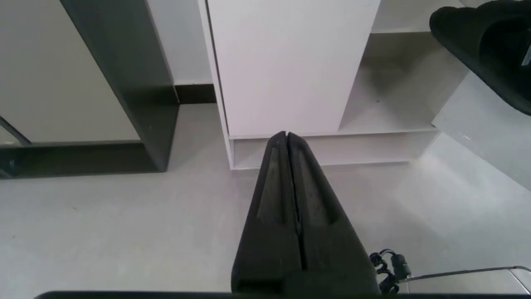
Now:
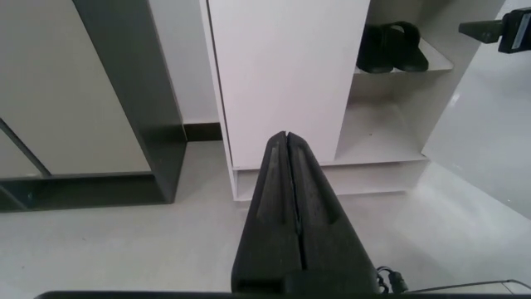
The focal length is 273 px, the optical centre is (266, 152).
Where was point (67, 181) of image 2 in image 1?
[52, 148]
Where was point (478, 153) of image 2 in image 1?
[495, 126]
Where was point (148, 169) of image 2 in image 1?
[138, 138]
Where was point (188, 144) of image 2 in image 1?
[181, 107]
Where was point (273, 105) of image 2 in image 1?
[275, 69]
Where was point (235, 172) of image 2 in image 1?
[231, 141]
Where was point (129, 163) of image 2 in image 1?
[116, 131]
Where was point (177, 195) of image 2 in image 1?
[171, 163]
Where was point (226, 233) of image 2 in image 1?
[222, 204]
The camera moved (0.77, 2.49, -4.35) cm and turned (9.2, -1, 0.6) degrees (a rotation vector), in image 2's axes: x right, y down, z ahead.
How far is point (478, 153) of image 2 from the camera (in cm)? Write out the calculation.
Match in image 1: (495, 126)
Lens distortion: small
Corrected for the turn = (495, 126) rotated by (-9.2, 1, -0.6) degrees = (502, 167)
Parallax in x = 502 - 478 = 24 px
Pixels from centre = 502 - 266 = 236 px
Depth = (focal length × move right - pixels from centre × move ahead) / parallax = (273 × 0.77 - 236 × (-4.35)) / 24 = (210.21 - (-1026.6)) / 24 = 1236.81 / 24 = 51.5 cm
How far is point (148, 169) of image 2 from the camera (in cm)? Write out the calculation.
Match in image 1: (138, 138)
Lens distortion: small
Corrected for the turn = (138, 138) rotated by (-9.2, 1, -0.6) degrees = (143, 183)
Parallax in y = 183 - 169 = 14 px
Pixels from centre = 183 - 152 = 31 px
Depth = (focal length × move down - pixels from centre × move ahead) / parallax = (273 × 2.49 - 31 × (-4.35)) / 14 = (679.77 - (-134.85)) / 14 = 814.62 / 14 = 58.2 cm
